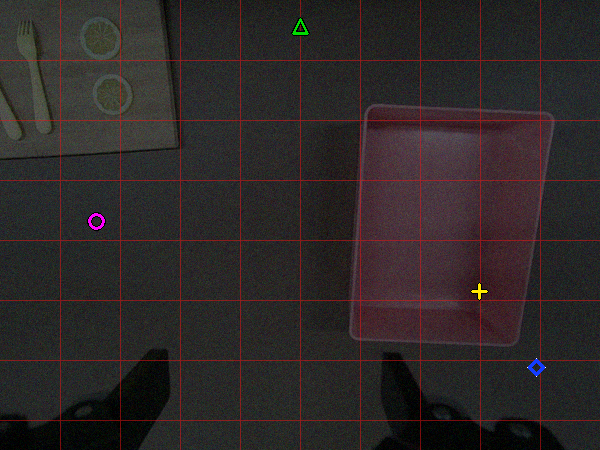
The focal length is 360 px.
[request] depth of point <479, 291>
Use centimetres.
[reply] 60.0 centimeters
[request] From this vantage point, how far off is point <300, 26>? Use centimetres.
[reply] 53.1 centimeters
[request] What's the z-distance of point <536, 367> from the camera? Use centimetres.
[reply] 62.3 centimeters
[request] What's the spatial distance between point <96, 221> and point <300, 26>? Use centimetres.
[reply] 44.4 centimeters
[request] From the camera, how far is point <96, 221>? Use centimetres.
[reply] 59.0 centimeters
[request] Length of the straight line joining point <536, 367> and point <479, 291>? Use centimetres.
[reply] 17.9 centimeters
